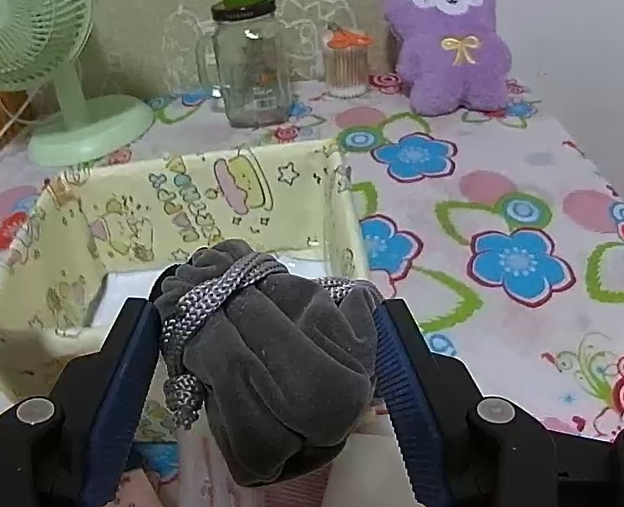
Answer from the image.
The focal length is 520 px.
more remote of pixel (83,505) and pixel (524,109) = Pixel (524,109)
distance from camera to pixel (383,351) = 108 millimeters
nearer the camera, pixel (441,412) or pixel (478,311) = Pixel (441,412)
